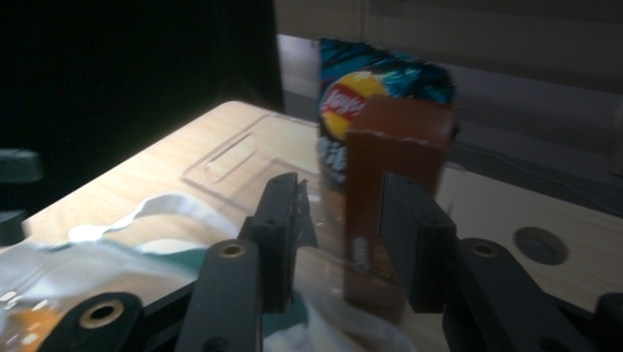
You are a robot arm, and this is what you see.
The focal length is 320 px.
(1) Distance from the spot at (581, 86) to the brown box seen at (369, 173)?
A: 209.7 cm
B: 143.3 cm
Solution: B
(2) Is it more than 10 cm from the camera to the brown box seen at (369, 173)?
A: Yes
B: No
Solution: A
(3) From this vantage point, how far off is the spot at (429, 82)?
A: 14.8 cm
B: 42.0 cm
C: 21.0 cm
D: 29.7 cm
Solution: C
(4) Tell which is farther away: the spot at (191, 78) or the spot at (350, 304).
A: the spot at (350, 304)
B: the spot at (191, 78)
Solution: B
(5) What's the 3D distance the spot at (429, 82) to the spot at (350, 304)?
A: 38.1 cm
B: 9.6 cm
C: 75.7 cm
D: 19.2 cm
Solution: D
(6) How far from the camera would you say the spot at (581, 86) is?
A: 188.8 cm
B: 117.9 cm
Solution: B
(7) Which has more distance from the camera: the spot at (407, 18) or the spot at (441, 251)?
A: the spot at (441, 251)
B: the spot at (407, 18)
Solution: B
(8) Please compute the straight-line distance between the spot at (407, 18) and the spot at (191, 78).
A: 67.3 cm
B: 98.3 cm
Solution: B
